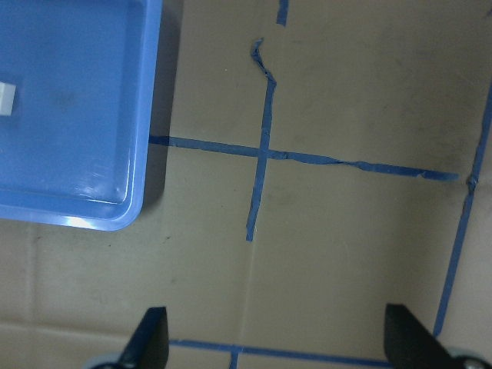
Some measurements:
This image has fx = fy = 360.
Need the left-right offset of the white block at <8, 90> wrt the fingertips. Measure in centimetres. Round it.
26 to the left
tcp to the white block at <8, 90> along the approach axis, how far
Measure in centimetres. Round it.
22
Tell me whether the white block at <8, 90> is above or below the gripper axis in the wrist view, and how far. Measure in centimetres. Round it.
14 up
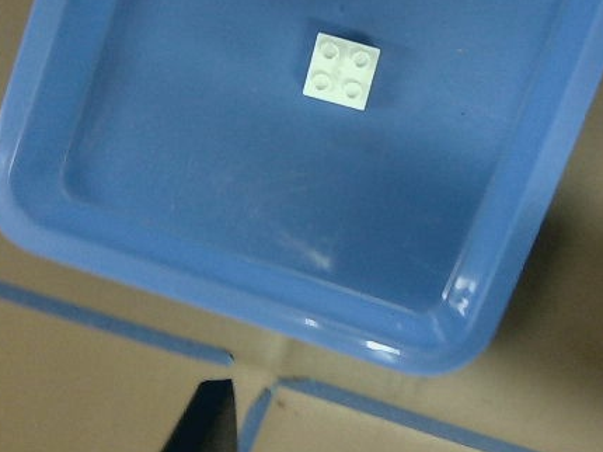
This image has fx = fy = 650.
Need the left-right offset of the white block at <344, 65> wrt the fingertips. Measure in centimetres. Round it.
4 to the left
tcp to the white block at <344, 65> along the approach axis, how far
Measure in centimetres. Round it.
21
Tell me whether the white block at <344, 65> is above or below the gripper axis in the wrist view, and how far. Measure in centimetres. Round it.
8 up
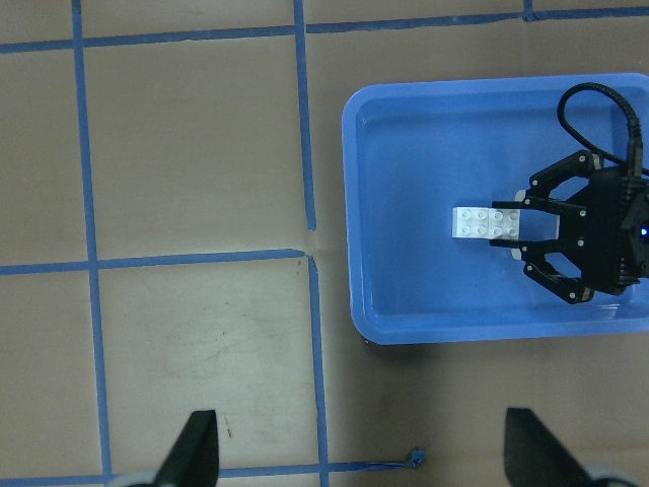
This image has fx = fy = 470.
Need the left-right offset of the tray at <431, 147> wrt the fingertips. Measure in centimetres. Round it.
10 to the right
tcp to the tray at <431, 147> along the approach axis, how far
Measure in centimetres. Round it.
36
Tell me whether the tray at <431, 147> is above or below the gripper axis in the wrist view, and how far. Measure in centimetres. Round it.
13 up
